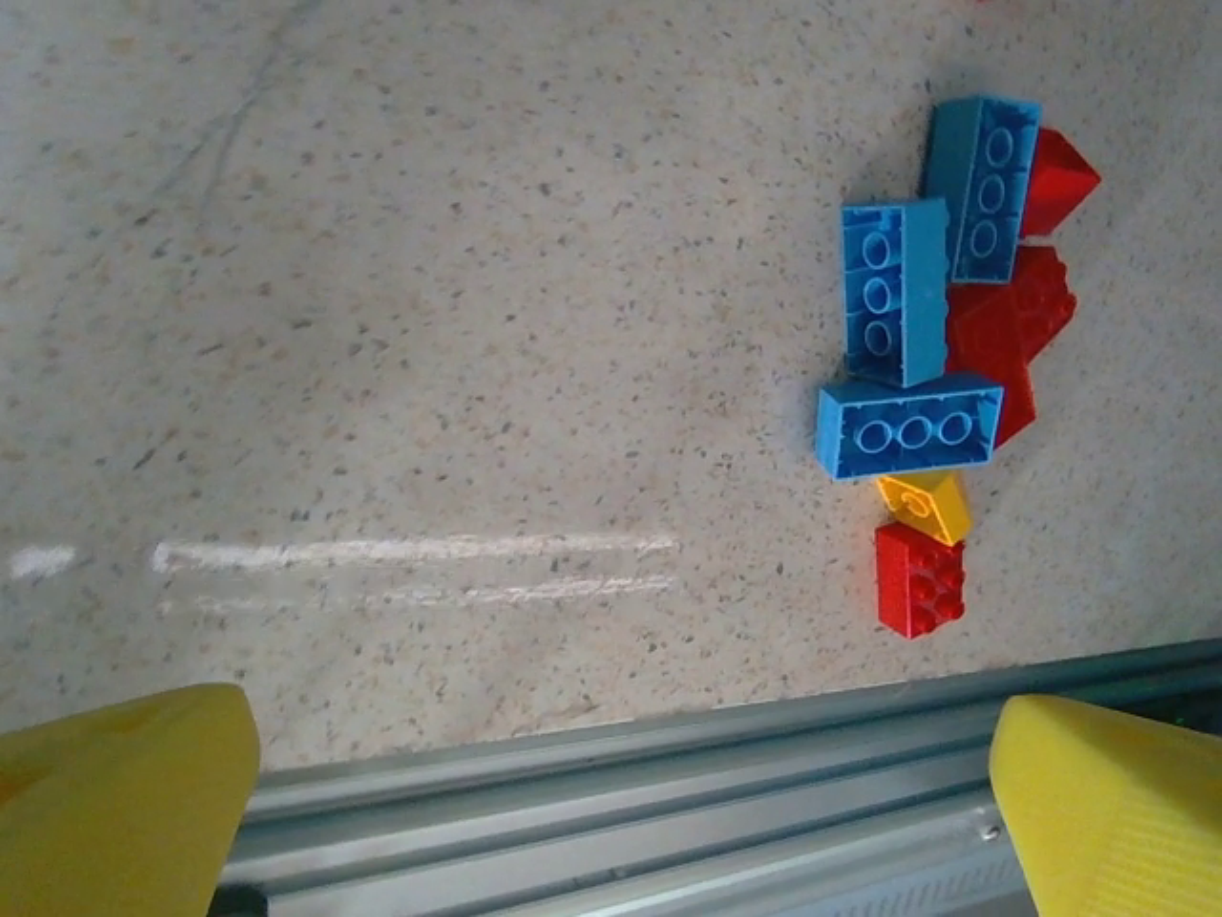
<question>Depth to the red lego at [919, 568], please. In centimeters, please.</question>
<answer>Roughly 31.4 cm from the viewpoint.</answer>
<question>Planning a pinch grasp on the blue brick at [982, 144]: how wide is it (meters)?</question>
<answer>Looks like 0.038 m.</answer>
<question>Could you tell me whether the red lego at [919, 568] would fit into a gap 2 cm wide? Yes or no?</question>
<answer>no</answer>
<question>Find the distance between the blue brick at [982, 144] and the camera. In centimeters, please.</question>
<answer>Looks like 26.5 cm.</answer>
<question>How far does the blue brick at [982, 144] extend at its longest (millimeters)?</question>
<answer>64 mm or so.</answer>
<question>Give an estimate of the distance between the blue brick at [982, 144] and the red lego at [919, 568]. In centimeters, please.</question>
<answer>About 16.7 cm, straight-line.</answer>
